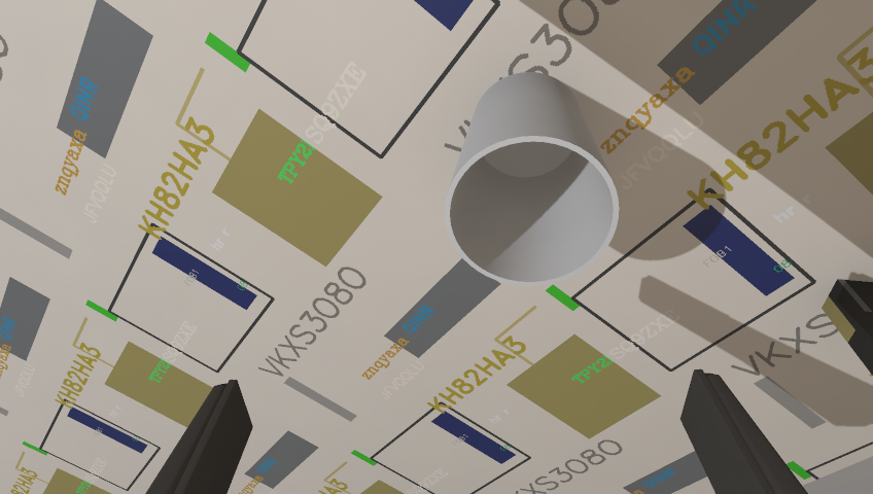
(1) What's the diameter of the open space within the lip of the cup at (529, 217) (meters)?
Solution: 0.050 metres
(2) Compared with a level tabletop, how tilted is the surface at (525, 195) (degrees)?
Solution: 88 deg
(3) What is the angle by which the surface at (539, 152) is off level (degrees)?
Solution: 0 deg
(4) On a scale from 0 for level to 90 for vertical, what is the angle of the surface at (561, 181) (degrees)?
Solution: 88 deg
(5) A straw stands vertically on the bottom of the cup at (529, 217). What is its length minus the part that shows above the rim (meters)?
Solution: 0.076 metres
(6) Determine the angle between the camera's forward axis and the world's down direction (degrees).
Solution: 34 deg
